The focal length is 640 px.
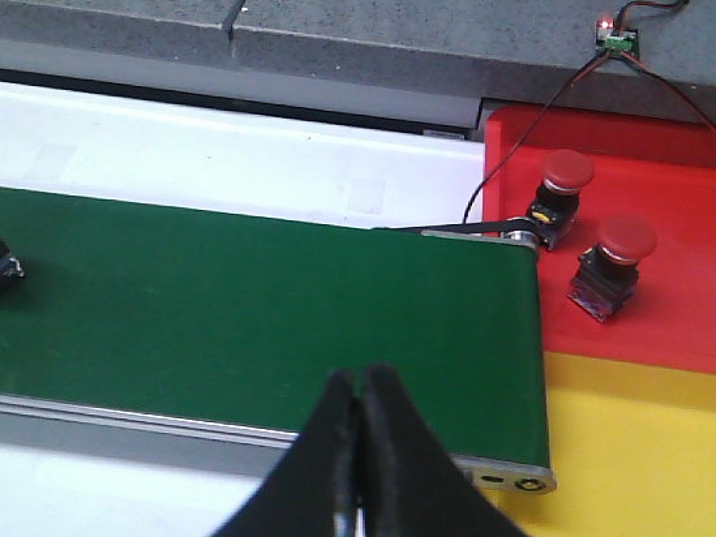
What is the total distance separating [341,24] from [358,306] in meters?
0.274

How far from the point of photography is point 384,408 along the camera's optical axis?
0.315ft

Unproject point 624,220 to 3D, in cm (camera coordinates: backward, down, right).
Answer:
(-43.1, -3.2, 17.8)

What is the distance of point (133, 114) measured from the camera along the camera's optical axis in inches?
23.77

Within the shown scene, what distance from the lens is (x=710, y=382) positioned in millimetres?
416

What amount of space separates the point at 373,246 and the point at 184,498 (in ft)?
0.628

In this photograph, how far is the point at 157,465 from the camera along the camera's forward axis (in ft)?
1.314

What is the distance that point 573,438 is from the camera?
16.45 inches

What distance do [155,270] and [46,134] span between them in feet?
0.869

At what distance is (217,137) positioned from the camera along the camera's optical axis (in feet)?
1.924

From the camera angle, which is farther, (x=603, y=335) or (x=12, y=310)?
(x=603, y=335)

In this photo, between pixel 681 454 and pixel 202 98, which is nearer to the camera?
pixel 681 454

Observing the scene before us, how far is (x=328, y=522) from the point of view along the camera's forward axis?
0.070 meters

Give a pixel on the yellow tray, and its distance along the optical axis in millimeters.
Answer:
(676, 468), 407 millimeters

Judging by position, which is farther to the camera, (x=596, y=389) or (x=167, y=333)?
(x=596, y=389)

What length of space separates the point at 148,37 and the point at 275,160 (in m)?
0.150

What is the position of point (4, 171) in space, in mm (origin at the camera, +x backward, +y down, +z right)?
(-552, -83, -303)

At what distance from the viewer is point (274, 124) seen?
1.969ft
